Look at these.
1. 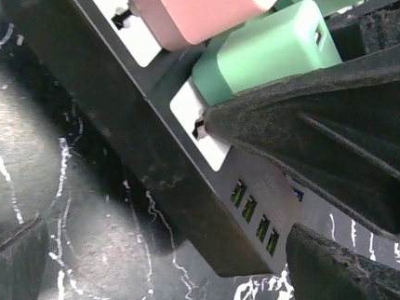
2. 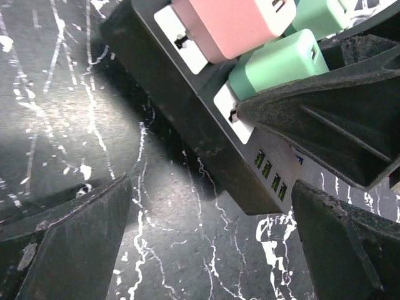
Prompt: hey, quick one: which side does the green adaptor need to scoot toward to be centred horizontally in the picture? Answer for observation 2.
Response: Left

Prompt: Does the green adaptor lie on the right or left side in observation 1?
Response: Right

